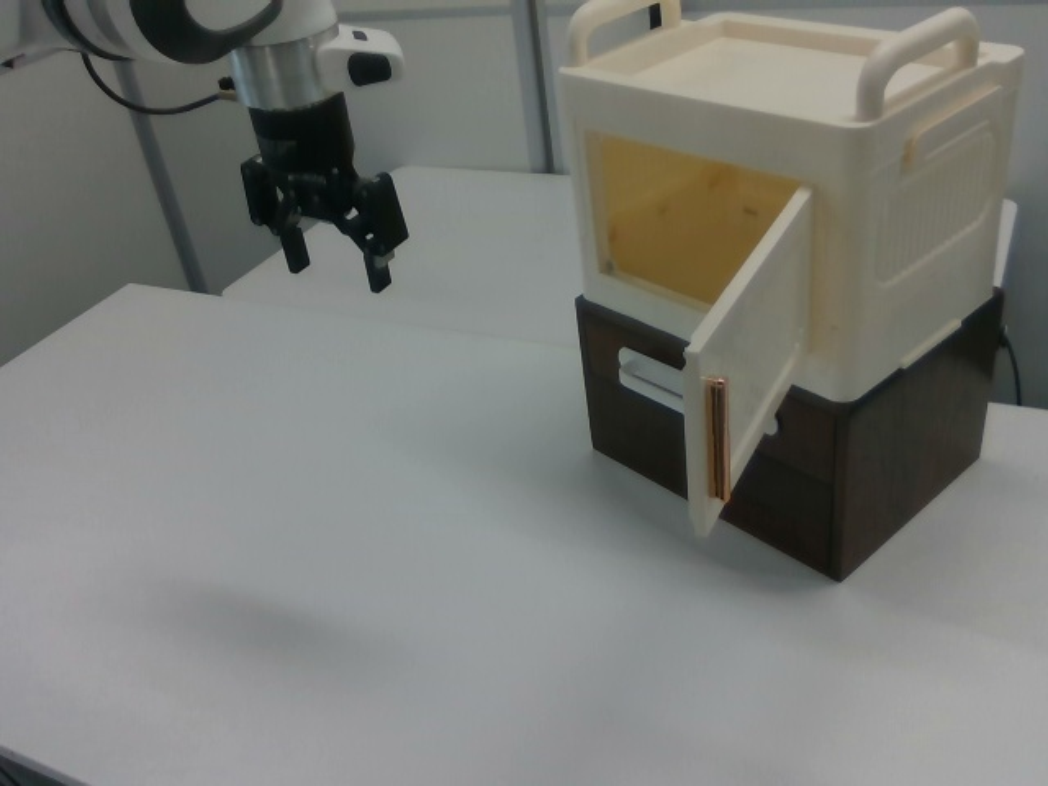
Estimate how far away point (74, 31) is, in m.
0.671
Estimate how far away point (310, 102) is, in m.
0.758
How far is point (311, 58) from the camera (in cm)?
73.1
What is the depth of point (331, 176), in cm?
79.8
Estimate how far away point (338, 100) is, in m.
0.782
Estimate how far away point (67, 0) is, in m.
0.651
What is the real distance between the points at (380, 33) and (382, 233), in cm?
15.6
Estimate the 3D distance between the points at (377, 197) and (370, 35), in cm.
12.4
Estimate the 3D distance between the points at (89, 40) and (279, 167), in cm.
16.2
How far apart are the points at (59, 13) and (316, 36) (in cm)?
17.1
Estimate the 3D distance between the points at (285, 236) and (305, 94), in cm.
16.6
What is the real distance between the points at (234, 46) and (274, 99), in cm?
6.8
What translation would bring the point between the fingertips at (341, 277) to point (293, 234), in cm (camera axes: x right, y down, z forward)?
-4.2, -3.8, -0.1
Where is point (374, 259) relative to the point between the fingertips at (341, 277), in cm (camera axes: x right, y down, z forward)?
3.6, -1.0, -4.6
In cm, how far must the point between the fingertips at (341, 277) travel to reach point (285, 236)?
6.0
